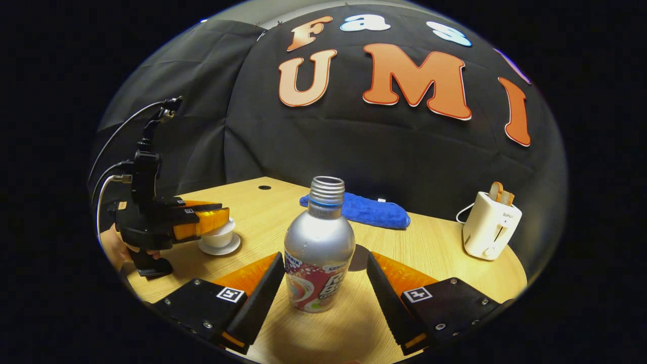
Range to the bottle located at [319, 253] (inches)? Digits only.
3.9
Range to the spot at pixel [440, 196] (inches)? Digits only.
16.8
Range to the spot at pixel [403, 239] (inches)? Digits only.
13.3
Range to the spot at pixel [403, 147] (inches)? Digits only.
16.9
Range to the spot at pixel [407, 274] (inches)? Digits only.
3.7
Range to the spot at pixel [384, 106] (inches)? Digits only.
15.9
